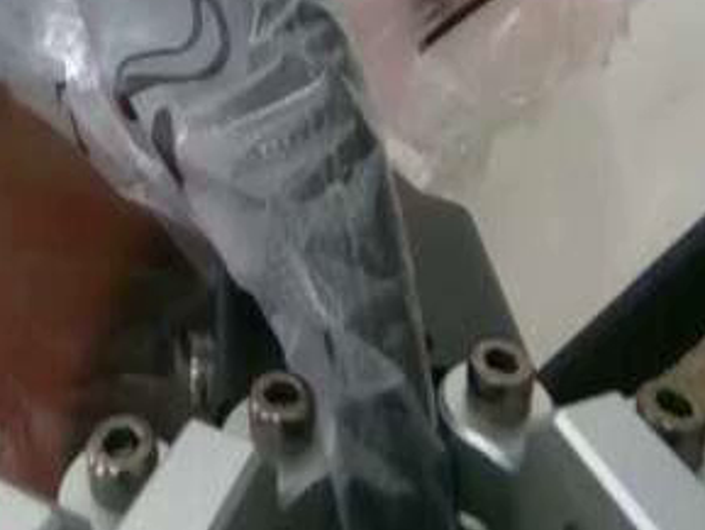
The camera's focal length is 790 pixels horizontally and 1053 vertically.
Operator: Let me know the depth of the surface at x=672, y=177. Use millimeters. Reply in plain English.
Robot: I'd estimate 438 millimeters.
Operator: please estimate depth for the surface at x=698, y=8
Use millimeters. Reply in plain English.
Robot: Looks like 401 millimeters.
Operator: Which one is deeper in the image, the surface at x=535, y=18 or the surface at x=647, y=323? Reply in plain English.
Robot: That's the surface at x=647, y=323.
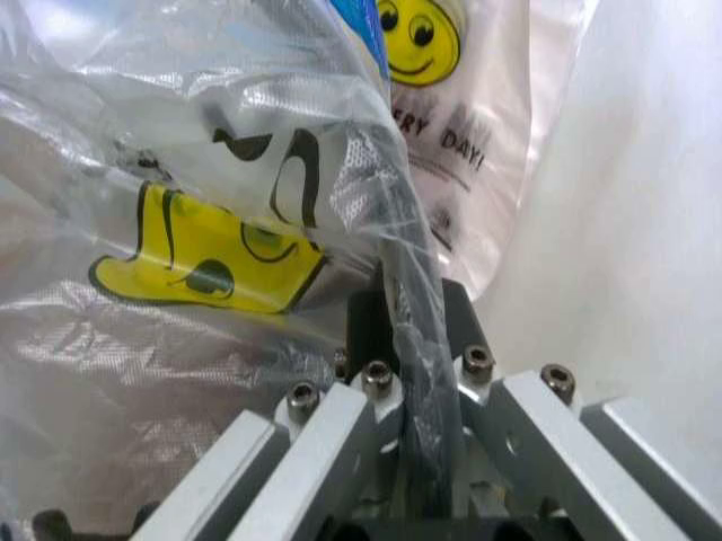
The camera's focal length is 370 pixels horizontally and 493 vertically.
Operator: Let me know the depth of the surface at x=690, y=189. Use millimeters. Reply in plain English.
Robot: I'd estimate 328 millimeters.
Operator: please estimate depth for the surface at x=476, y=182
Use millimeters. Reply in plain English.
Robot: Looks like 348 millimeters.
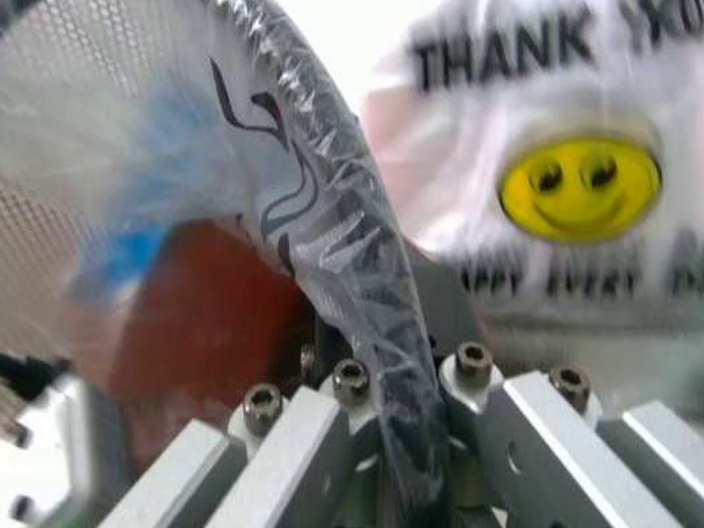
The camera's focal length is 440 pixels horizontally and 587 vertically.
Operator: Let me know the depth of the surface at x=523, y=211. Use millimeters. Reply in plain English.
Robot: I'd estimate 355 millimeters.
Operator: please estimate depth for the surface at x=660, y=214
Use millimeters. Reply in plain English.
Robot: Looks like 316 millimeters.
